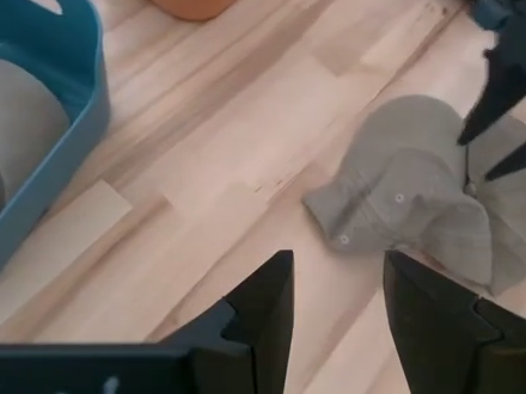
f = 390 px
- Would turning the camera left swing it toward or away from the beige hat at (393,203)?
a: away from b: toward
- a
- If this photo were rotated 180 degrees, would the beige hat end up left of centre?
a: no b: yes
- b
